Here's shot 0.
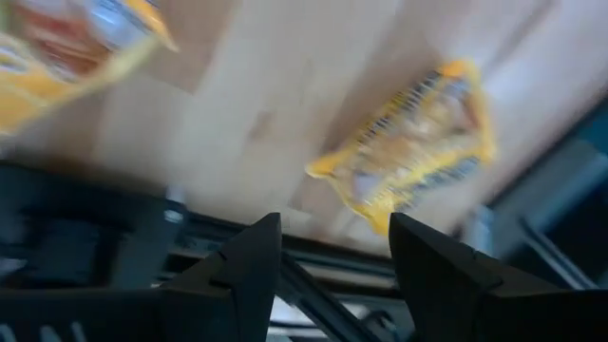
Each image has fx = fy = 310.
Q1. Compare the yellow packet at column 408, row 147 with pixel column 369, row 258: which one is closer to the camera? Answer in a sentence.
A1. Comparing how far the yellow packet at column 408, row 147 and pixel column 369, row 258 are from the camera, the nearer is the yellow packet at column 408, row 147.

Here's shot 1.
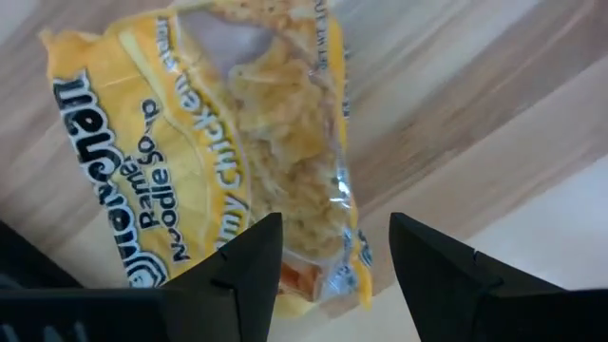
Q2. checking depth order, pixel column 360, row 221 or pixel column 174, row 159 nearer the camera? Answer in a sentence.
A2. Between pixel column 360, row 221 and pixel column 174, row 159, the one closer to the camera is pixel column 174, row 159.

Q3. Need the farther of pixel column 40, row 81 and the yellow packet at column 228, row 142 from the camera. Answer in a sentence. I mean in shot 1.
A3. Comparing pixel column 40, row 81 with the yellow packet at column 228, row 142, the object at greater depth is pixel column 40, row 81.

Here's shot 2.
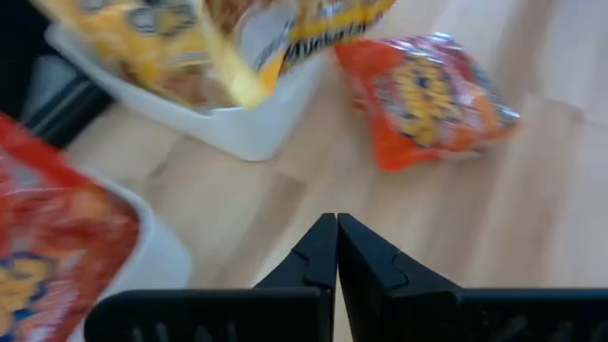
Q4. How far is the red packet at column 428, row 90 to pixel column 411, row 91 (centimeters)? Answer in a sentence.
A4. The distance of the red packet at column 428, row 90 from pixel column 411, row 91 is about 1.3 centimeters.

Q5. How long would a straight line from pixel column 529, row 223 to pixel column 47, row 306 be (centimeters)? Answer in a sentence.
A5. A straight line from pixel column 529, row 223 to pixel column 47, row 306 would be 30.4 centimeters long.

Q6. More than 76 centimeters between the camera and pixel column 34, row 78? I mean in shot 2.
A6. no

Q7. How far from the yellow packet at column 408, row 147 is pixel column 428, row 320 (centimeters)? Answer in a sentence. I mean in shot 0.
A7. The distance separating pixel column 428, row 320 and the yellow packet at column 408, row 147 is roughly 15.3 centimeters.

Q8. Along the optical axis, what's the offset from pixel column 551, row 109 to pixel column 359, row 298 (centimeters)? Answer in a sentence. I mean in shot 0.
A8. Relative to the camera, pixel column 359, row 298 is deeper than pixel column 551, row 109 by 8.0 centimeters.

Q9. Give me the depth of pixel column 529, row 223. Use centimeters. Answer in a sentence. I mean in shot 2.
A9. The camera is separated from pixel column 529, row 223 by 22.6 centimeters.

